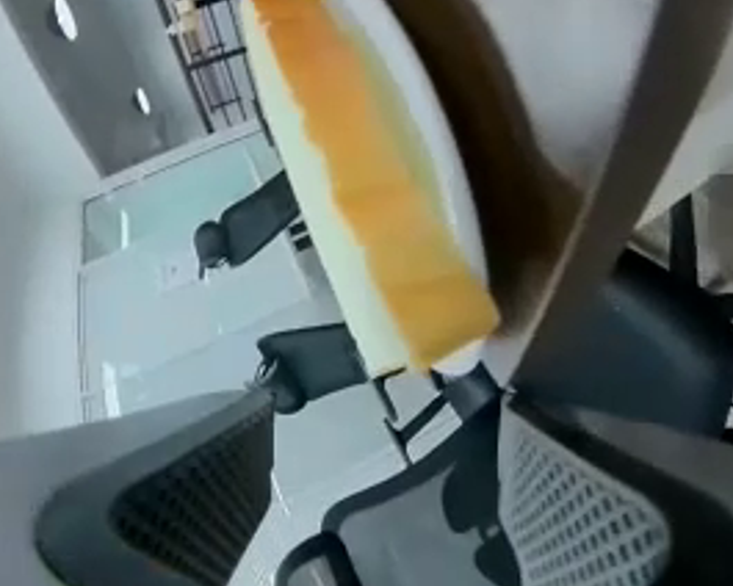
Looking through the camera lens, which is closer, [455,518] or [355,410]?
[455,518]

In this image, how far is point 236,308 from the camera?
2769 mm

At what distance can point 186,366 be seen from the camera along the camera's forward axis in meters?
2.581

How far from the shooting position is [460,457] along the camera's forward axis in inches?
34.79

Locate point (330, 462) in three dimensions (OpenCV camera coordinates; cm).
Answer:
(-19.2, 90.3, 221.0)

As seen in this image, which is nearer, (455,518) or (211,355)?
(455,518)

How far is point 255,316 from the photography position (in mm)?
2718

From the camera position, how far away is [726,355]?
414 millimetres

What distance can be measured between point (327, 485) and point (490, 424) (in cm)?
152.5

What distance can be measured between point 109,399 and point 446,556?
2.475 m

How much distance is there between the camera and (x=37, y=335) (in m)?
2.770

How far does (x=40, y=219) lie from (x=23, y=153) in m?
0.678

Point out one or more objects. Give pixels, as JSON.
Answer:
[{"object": "yellow food", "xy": [349, 186]}]

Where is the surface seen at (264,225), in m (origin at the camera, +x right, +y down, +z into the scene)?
(-0.422, -0.269, 1.676)

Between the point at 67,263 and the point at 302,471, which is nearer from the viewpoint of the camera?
the point at 302,471

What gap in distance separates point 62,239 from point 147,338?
1520 millimetres

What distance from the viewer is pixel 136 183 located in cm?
358.0

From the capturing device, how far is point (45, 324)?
2.813 m
